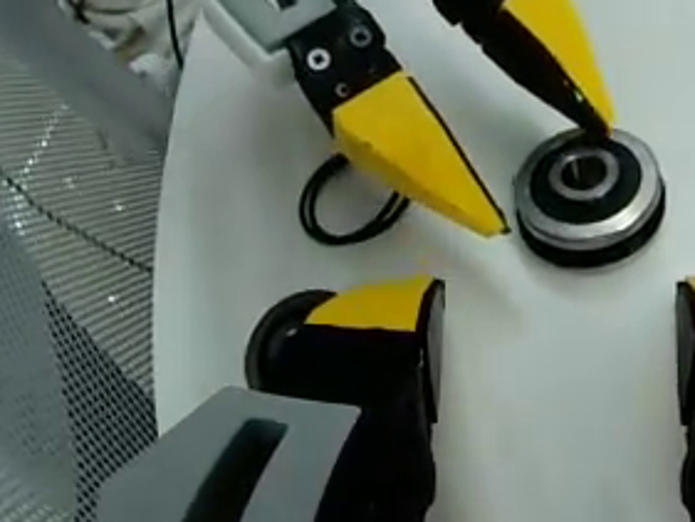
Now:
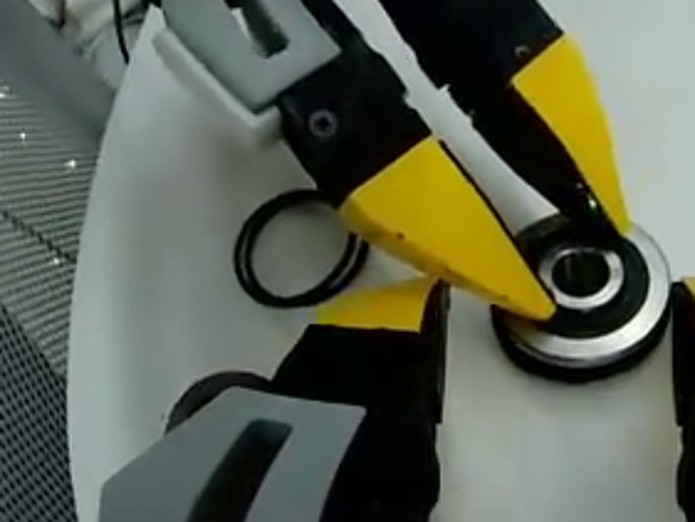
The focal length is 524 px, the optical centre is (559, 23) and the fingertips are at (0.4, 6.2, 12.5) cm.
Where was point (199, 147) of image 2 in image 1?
[260, 115]
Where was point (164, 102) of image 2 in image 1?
[224, 77]
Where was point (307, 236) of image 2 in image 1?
[361, 183]
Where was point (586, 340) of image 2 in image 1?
[590, 224]
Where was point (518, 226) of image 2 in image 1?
[534, 142]
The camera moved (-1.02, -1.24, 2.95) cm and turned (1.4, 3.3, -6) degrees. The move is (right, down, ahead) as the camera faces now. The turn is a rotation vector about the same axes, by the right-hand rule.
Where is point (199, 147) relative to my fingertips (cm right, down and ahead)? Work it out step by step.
Match in image 1: (260, 115)
Lens distortion: too large to triangulate
Depth by eye ≈ 16.8 cm
Right of the camera ≈ -14.3 cm
Down from the camera ≈ 4.9 cm
Offset = (right, down, depth) - fingertips = (-14.3, 4.9, 16.8) - (0.4, 6.2, 12.5) = (-14.7, -1.3, 4.3) cm
Between the fingers? no
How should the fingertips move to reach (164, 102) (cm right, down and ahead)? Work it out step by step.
Match in image 1: (224, 77)
Lens distortion: too large to triangulate
Depth by eye ≈ 19.1 cm
Right of the camera ≈ -18.3 cm
Down from the camera ≈ 3.7 cm
Offset = (right, down, depth) - fingertips = (-18.3, 3.7, 19.1) - (0.4, 6.2, 12.5) = (-18.7, -2.5, 6.6) cm
Between the fingers? no
